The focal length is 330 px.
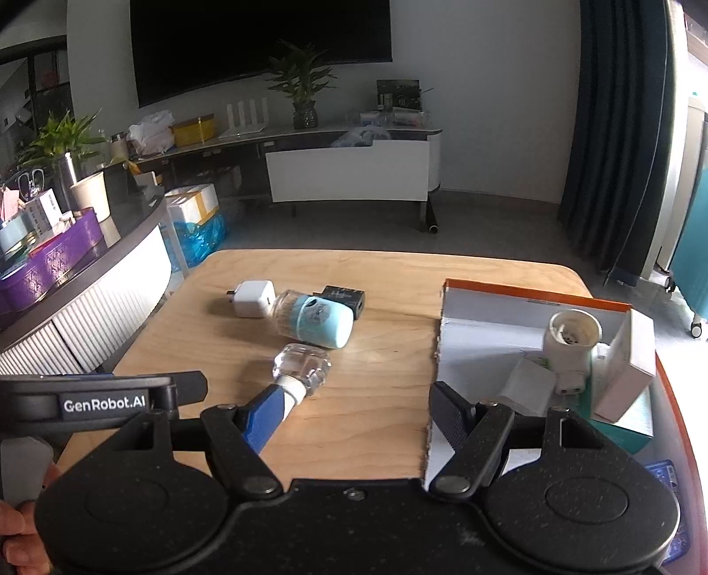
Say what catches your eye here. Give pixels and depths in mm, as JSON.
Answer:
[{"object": "white socket", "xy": [571, 344], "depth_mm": 246}, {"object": "orange-rimmed open box", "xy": [486, 335], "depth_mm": 316}, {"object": "white carton", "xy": [629, 376], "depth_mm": 167}, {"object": "TV bench", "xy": [345, 167], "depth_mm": 1084}]

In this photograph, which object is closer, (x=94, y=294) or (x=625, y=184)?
(x=94, y=294)

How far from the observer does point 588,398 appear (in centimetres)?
21.7

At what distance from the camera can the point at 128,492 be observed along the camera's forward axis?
0.045 m

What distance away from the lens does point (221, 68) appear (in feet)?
3.773

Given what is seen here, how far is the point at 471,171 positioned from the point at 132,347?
1.545 m

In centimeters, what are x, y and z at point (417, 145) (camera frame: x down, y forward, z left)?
(-55.7, 100.2, -20.5)

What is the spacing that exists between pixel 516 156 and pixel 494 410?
161.8 centimetres

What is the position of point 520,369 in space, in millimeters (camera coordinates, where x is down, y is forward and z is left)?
(49, 252, -138)

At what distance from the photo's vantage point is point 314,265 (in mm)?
443

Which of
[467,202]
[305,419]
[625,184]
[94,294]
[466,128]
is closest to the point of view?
[305,419]

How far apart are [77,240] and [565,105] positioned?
5.820 ft

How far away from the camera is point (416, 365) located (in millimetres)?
299

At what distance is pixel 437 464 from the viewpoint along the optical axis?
8.56 inches

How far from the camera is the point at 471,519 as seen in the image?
0.154 feet

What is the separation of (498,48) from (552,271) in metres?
1.273

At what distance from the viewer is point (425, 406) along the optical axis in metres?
0.262
